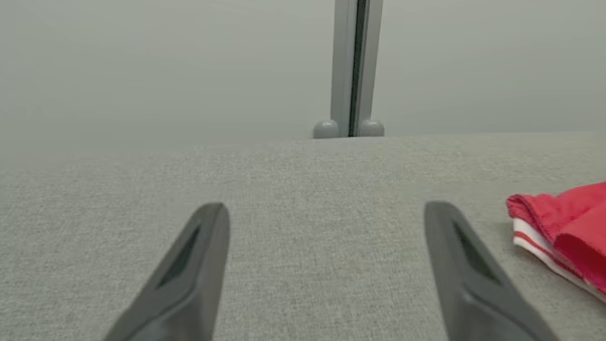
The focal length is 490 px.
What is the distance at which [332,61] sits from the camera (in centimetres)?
71.8

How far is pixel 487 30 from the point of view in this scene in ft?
2.347

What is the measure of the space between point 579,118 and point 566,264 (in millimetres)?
658

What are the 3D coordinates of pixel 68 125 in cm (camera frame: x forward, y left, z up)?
(72.8, 33.4, 6.5)

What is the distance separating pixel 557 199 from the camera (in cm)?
28.1

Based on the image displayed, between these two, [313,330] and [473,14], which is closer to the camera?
[313,330]

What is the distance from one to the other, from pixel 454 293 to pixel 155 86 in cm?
68.6

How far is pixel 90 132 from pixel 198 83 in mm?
174

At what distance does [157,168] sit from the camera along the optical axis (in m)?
0.360

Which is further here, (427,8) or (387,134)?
(387,134)

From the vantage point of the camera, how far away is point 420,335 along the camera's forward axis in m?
0.211

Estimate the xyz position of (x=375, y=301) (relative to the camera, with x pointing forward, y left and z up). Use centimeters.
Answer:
(22.9, -3.4, -6.2)

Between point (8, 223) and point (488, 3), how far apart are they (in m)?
0.653

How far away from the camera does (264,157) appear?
14.95 inches

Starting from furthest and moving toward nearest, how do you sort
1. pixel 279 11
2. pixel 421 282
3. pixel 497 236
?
pixel 279 11 > pixel 497 236 > pixel 421 282

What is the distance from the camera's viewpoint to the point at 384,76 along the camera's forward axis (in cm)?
74.1

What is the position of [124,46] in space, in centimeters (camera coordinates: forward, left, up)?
(68.1, 23.8, 16.6)

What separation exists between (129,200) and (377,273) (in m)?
0.166

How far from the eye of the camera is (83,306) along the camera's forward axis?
0.232 meters

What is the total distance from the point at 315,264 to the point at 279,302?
0.032 meters

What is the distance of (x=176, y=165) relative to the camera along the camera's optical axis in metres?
0.367

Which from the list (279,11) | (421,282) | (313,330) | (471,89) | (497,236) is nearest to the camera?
(313,330)

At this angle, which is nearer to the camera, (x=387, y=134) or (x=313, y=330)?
(x=313, y=330)
